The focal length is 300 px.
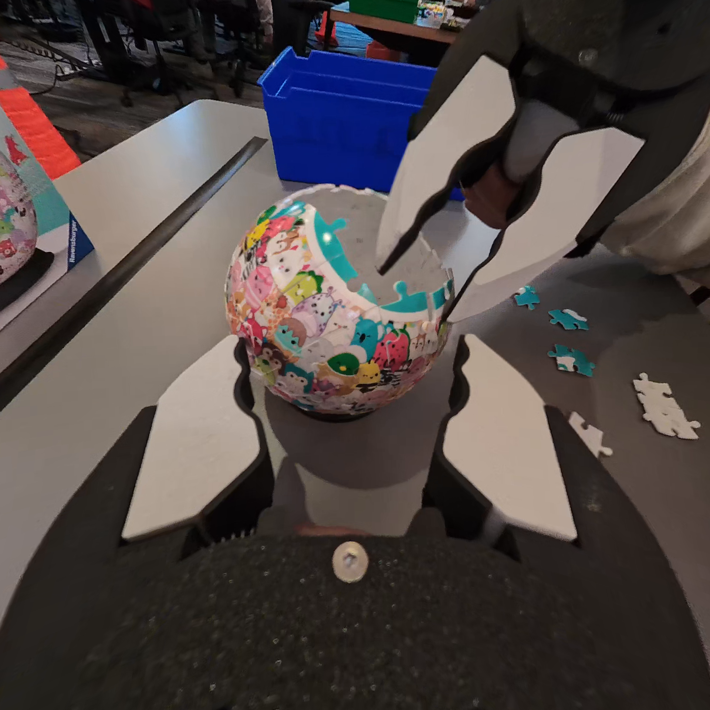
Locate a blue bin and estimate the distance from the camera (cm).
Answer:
[338,127], 35.3 cm

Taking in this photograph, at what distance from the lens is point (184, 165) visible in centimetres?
40.8

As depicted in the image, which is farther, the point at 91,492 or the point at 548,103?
the point at 548,103

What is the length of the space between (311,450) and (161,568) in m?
0.148

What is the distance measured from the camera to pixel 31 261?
0.238 meters

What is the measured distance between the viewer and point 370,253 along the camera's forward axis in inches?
4.99

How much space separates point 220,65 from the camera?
9.777 ft

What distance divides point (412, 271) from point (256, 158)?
0.438m

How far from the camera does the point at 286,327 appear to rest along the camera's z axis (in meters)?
0.121

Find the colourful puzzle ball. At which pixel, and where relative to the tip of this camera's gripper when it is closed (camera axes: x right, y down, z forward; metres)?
(326, 326), offset (-0.010, -0.001, -0.026)

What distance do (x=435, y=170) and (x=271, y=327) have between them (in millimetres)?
95

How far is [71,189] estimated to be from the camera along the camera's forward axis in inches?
13.61

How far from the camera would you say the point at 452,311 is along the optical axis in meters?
0.130

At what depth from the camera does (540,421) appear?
0.263 feet

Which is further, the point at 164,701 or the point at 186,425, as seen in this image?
the point at 186,425

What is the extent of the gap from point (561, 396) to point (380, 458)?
161mm

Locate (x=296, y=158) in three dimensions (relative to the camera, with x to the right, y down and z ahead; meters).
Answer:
(-0.076, -0.254, 0.385)

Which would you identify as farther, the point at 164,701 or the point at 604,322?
the point at 604,322

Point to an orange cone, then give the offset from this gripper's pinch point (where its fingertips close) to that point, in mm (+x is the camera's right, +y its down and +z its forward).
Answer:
(34, 130), offset (-1284, -891, 1053)

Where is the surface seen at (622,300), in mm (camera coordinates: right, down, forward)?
(294, -60, 327)
